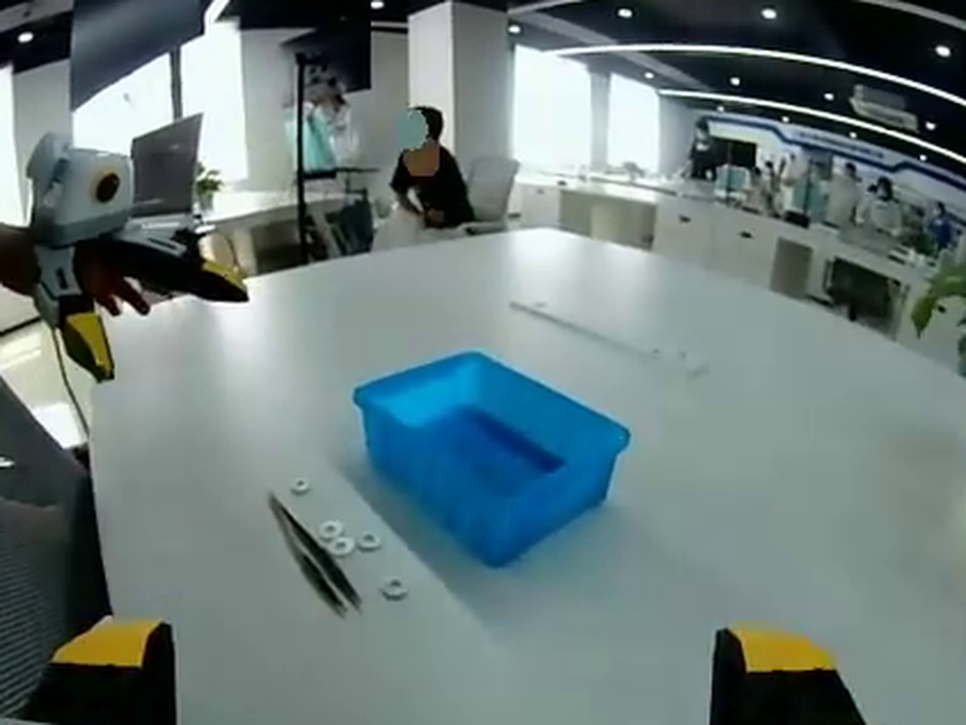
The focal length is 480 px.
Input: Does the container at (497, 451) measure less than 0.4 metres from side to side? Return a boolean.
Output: True
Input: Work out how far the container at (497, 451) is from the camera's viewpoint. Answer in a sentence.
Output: In camera coordinates, the container at (497, 451) has a depth of 369 millimetres.
